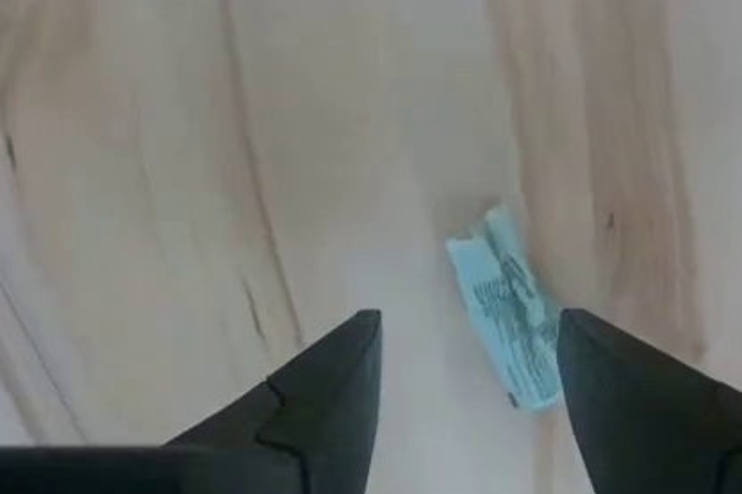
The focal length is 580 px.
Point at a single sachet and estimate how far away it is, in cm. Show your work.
Pixel: (503, 327)
Edge pixels: (475, 329), (544, 294)
Apparent span = √((544 − 475)² + (329 − 294)²) = 77 px
Actual span ≈ 2.1 cm
Distance = focal length × actual span / apparent span = 580 × 2.1 / 77 = 15.8 cm
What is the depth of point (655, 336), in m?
0.16
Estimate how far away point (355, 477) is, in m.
0.08
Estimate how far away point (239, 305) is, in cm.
14.1
